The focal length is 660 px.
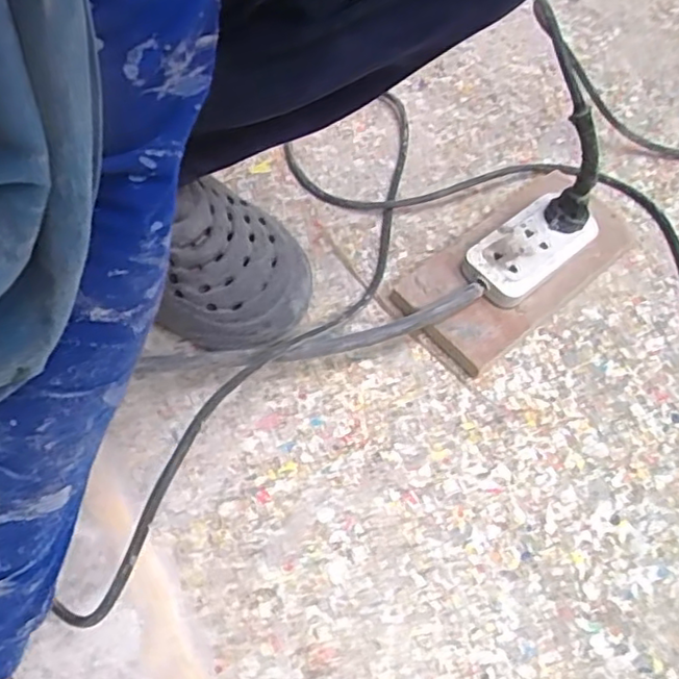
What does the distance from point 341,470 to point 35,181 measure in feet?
1.109

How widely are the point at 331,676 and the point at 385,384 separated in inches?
8.40

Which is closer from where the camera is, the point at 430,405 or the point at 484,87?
the point at 430,405

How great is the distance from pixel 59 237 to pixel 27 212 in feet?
0.052

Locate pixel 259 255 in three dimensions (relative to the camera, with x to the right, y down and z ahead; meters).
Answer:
(-0.062, -0.065, 0.512)

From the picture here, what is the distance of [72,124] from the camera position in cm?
19.7

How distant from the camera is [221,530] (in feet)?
1.530

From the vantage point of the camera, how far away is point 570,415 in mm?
523

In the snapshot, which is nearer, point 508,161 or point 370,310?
point 370,310

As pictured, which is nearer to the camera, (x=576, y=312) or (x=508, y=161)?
(x=576, y=312)

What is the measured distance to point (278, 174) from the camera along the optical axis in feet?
2.074

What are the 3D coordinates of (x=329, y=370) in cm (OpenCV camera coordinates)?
(-0.8, 2.5, 53.2)

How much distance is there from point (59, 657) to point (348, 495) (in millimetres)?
215

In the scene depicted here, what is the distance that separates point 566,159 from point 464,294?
218mm

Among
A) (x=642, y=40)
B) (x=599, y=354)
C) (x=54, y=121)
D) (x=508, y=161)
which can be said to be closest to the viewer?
(x=54, y=121)

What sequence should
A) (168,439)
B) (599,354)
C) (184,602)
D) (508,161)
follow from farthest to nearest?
(508,161)
(599,354)
(168,439)
(184,602)

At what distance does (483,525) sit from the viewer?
0.478 meters

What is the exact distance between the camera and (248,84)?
297mm

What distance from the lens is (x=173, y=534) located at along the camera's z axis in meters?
0.464

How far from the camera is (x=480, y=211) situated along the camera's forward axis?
2.026 ft

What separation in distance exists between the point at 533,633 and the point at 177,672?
23.6cm

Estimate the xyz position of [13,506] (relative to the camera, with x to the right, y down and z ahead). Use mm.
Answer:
(-143, 73, 289)

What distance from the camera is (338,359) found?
537mm
